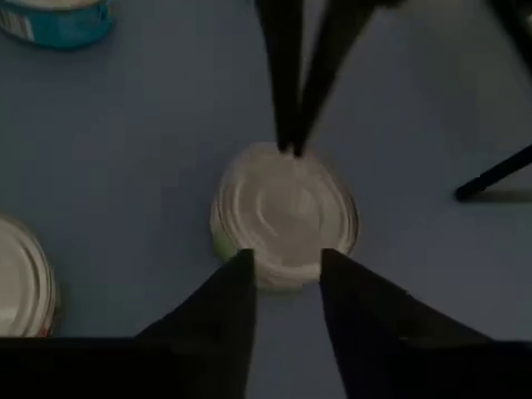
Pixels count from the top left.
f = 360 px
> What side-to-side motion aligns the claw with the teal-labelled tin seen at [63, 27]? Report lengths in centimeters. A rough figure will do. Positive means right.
-14
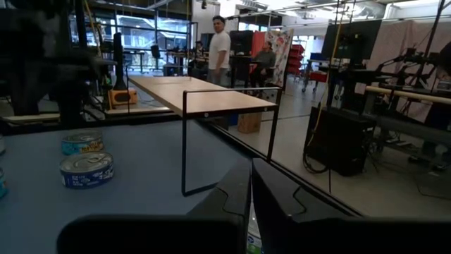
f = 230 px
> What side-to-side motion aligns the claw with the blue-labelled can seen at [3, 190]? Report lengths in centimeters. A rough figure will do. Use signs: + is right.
-36
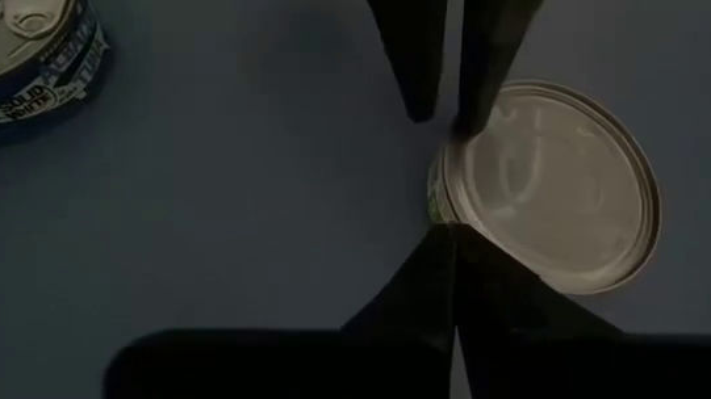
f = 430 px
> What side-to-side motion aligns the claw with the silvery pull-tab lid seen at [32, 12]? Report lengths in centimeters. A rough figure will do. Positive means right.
-14
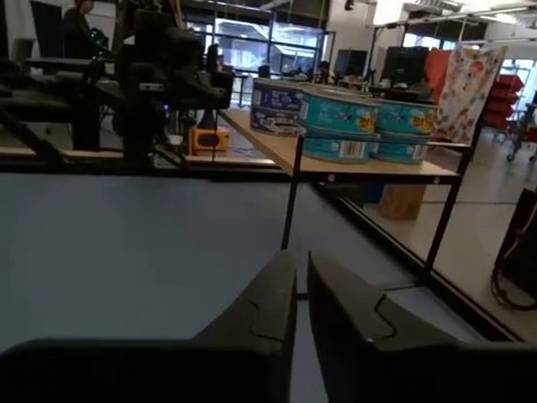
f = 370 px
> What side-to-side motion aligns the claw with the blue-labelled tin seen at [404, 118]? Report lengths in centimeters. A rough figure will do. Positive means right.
+14
